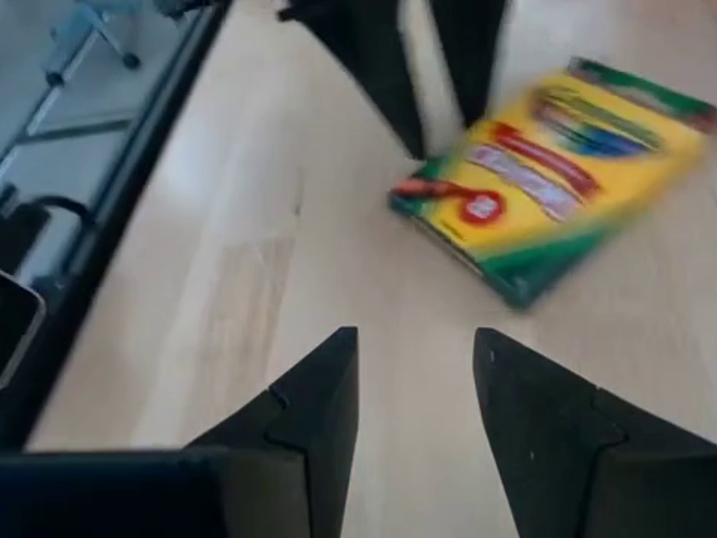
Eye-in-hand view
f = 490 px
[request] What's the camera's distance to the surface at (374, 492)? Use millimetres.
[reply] 144 millimetres
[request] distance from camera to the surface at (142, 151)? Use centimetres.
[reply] 27.7 centimetres
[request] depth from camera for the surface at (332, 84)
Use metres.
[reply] 0.269 metres
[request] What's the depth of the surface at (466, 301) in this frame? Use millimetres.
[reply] 171 millimetres
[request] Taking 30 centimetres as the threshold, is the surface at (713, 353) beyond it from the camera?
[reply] no
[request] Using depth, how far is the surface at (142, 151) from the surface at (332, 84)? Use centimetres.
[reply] 11.3 centimetres
